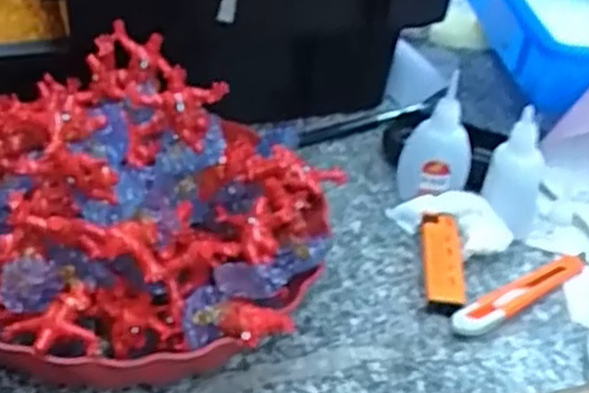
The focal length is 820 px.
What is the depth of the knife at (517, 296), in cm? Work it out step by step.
Opposite edges: (454, 332), (583, 257)
Real size across the line of sight ≈ 9.3 cm
Size in pixels = √((583 − 454)² + (332 − 257)²) = 149 px
Distance from the camera = focal length × real size ÷ size in pixels = 820 × 9.3 ÷ 149 = 51.2 cm
